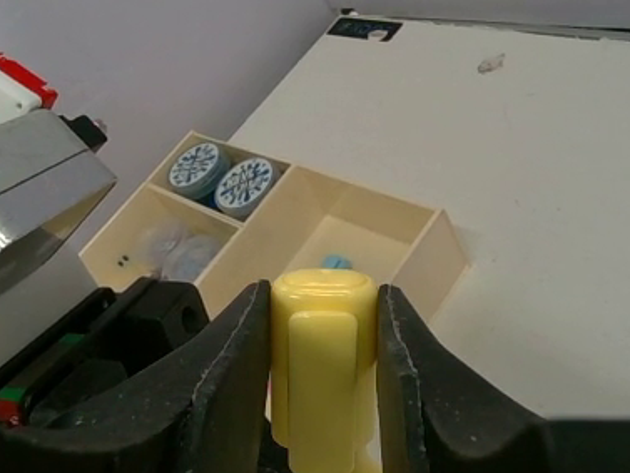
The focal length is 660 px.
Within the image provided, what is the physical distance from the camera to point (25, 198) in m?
0.13

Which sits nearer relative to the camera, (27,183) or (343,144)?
(27,183)

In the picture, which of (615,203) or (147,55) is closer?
(615,203)

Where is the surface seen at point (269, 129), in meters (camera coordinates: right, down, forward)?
(-0.052, -0.125, 0.771)

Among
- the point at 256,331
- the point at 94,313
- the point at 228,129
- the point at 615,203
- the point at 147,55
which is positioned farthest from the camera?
the point at 228,129

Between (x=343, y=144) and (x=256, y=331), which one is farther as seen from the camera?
(x=343, y=144)

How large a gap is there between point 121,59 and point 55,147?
627 millimetres

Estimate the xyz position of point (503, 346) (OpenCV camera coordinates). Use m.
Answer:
(0.137, 0.080, 0.467)

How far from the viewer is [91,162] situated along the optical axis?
0.15 metres

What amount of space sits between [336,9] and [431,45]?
218 mm

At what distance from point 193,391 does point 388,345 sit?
3.5 cm

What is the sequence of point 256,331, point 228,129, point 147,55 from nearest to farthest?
point 256,331 → point 147,55 → point 228,129

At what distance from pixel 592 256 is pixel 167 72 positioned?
51.9 cm

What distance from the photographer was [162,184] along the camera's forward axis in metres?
0.67

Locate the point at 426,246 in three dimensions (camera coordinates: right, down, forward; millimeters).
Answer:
(82, 7, 473)

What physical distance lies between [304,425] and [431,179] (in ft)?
1.58

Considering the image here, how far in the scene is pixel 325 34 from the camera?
847 mm

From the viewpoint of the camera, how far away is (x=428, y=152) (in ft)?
2.05

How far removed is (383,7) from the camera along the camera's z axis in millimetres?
830

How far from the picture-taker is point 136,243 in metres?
0.67

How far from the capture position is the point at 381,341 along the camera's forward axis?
11.7 centimetres

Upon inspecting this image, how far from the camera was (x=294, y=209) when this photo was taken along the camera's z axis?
1.959 feet

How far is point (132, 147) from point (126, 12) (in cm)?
14.9
